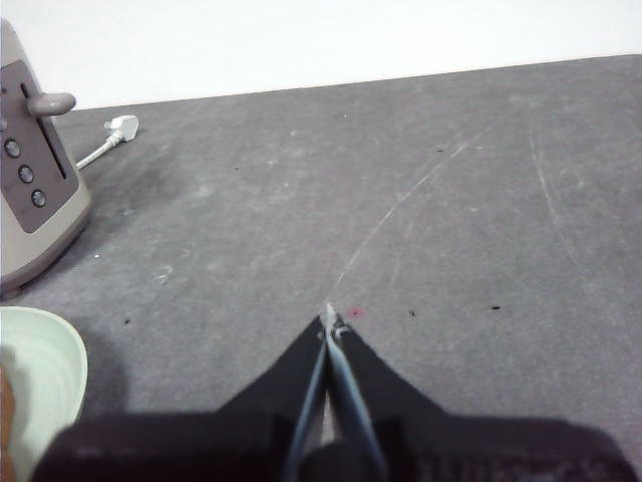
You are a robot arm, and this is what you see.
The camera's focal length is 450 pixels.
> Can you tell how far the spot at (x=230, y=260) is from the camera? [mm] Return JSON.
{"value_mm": 367}
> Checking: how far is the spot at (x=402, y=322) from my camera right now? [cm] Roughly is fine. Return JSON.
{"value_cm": 29}
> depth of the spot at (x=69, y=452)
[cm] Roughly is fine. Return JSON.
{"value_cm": 5}
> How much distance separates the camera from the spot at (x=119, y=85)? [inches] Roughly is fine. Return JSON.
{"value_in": 30}
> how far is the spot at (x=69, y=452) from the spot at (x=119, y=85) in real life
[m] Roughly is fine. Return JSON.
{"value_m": 0.83}
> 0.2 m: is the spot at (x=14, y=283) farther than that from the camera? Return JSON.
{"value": true}
